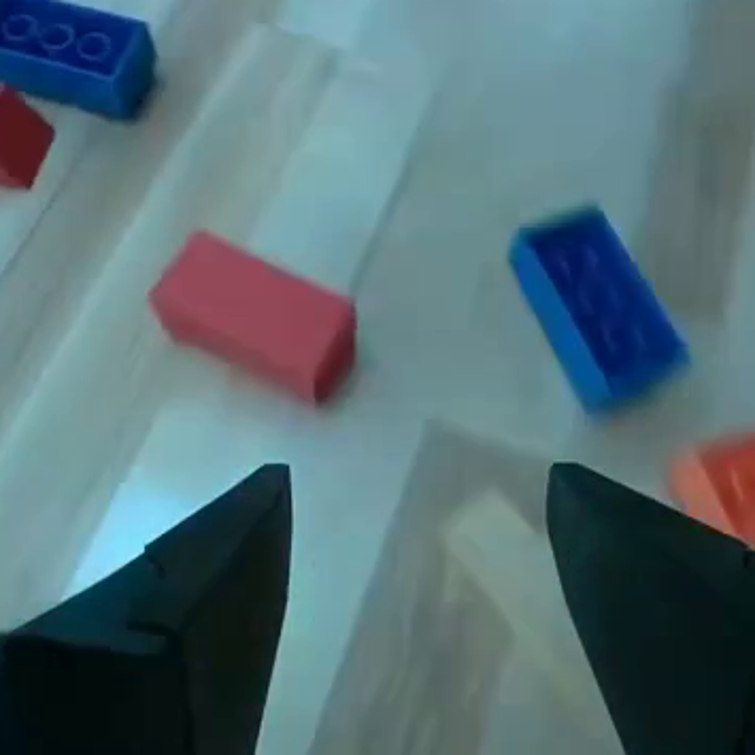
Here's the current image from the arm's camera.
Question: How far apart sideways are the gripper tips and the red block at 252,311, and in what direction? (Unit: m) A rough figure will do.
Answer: It comes to 0.04 m left.

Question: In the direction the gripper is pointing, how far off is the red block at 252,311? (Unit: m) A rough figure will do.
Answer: Roughly 0.12 m ahead of the tips.

